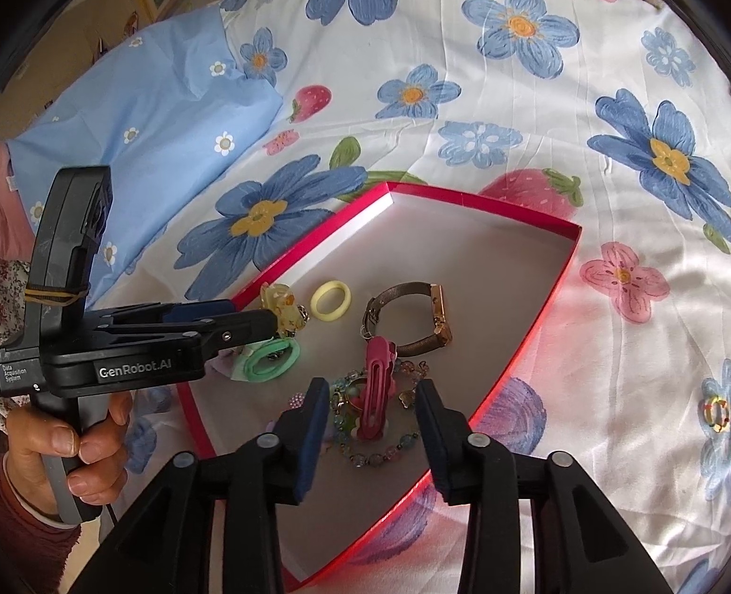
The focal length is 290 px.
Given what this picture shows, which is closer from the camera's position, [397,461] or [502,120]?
[397,461]

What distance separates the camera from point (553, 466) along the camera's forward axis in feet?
0.191

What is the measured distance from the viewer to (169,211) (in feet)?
1.485

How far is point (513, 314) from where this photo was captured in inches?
6.72

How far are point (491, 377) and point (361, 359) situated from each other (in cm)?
8.4

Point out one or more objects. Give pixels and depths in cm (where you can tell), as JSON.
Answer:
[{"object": "watch", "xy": [438, 313], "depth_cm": 16.5}, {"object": "pink hair clip", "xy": [377, 388], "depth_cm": 15.0}, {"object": "yellow hair ring", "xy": [331, 300]}, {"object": "floral sheet", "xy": [504, 106], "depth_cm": 33.2}, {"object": "beaded bracelet", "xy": [377, 459]}, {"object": "small brooch", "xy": [715, 412]}]

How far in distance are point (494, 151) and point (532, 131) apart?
0.078m

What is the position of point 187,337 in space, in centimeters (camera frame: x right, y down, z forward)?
(-7.7, 1.7, 10.8)

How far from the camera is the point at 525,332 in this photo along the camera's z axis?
0.159 metres

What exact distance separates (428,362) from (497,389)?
5.3cm

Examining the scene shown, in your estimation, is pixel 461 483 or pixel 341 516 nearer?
pixel 461 483

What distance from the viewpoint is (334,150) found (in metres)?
0.414

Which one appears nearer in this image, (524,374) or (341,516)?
(341,516)

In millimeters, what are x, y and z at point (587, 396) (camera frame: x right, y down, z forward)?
(125, 54, 121)

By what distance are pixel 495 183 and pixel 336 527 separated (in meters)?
0.337

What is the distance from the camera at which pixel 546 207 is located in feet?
0.746

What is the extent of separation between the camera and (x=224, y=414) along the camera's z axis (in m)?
0.184

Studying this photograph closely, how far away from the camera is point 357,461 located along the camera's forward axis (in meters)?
0.135
